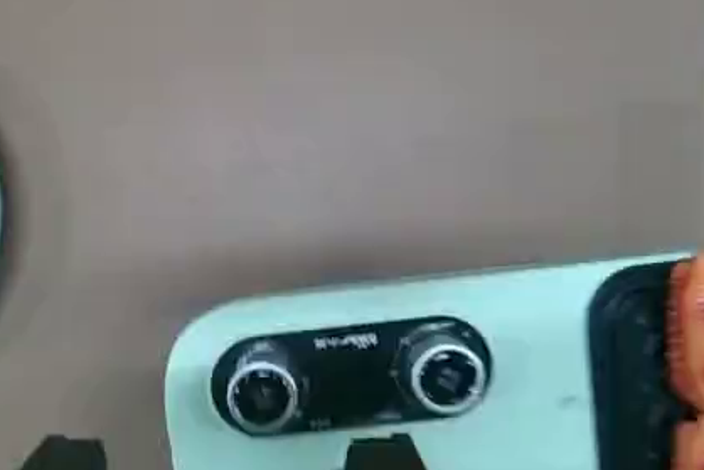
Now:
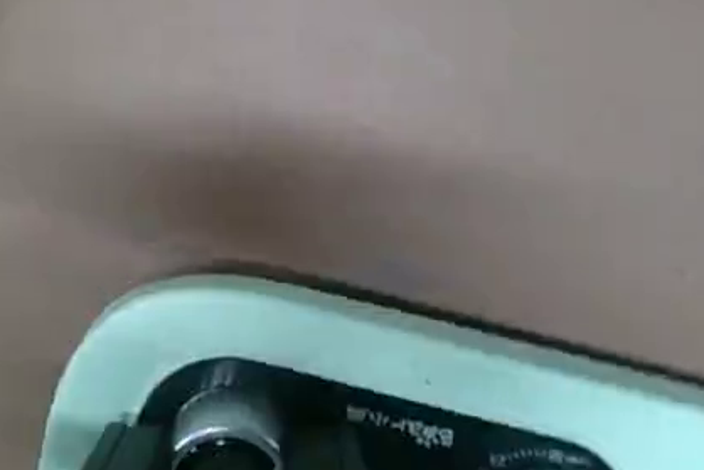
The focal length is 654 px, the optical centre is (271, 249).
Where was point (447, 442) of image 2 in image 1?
[374, 341]
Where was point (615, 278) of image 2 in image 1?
[459, 227]
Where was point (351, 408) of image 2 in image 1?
[317, 341]
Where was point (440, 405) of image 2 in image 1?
[363, 322]
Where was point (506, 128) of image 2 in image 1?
[360, 170]
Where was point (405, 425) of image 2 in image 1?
[348, 340]
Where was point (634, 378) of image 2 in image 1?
[464, 273]
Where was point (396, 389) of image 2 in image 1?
[337, 323]
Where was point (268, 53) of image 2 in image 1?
[217, 180]
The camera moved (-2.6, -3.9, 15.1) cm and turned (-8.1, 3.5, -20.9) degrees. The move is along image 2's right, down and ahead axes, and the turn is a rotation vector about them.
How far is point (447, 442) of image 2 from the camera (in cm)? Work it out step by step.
In image 1: (374, 341)
Lens distortion: small
Corrected for the turn = (374, 341) rotated by (8.1, -3.5, 20.9) degrees = (311, 272)
Shift in y = 272 - 442 = -170 px
Pixels from centre = 272 - 249 = 23 px
Depth = (focal length * move down - pixels from centre * move ahead) / shift = (654 * (-3.9) - 23 * 15.1) / (-170) = (-2550.6 - 347.3) / (-170) = -2897.9 / (-170) = 17.0 cm
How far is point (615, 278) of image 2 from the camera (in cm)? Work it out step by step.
In image 1: (459, 227)
Lens distortion: small
Corrected for the turn = (459, 227) rotated by (8.1, -3.5, 20.9) degrees = (431, 198)
Shift in x = 431 - 615 = -184 px
Pixels from centre = 431 - 271 = 160 px
Depth = (focal length * move right - pixels from centre * move ahead) / shift = (654 * (-2.6) - 160 * 15.1) / (-184) = (-1700.4 - 2416) / (-184) = -4116.4 / (-184) = 22.4 cm
